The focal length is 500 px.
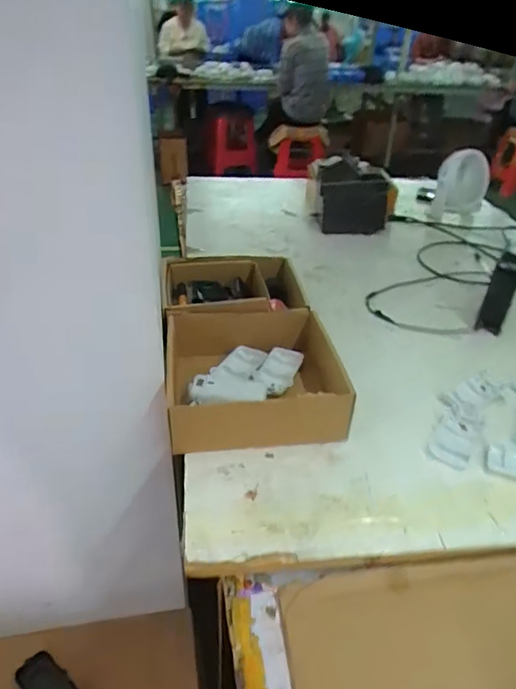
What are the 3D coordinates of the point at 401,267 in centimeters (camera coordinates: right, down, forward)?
(27.2, -14.5, 95.1)

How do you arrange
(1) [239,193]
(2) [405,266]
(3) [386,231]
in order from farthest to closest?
1. (1) [239,193]
2. (3) [386,231]
3. (2) [405,266]

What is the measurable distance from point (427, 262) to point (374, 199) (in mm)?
187

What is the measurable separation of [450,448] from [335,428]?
0.445 feet

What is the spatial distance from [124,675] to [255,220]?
33.20 inches

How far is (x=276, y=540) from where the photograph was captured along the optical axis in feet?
1.539

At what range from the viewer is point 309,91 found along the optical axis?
8.688ft

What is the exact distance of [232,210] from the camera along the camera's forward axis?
1.267 m

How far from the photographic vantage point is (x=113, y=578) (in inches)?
29.14

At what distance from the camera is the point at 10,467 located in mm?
623

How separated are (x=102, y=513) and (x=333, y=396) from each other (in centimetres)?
37.3

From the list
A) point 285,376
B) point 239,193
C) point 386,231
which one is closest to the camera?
point 285,376

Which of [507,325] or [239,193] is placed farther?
[239,193]

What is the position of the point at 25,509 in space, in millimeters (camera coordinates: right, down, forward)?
(-309, 219, 662)

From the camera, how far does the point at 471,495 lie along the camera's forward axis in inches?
20.34

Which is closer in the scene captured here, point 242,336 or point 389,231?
point 242,336

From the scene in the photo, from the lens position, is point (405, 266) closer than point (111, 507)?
No

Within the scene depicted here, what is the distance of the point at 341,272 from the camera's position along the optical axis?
957mm

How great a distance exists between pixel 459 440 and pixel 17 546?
0.598m

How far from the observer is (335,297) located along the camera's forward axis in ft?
2.846

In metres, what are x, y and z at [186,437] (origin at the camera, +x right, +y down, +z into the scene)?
(-0.077, 0.100, 0.541)

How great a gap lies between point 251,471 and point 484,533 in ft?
0.779

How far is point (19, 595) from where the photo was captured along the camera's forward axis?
726mm
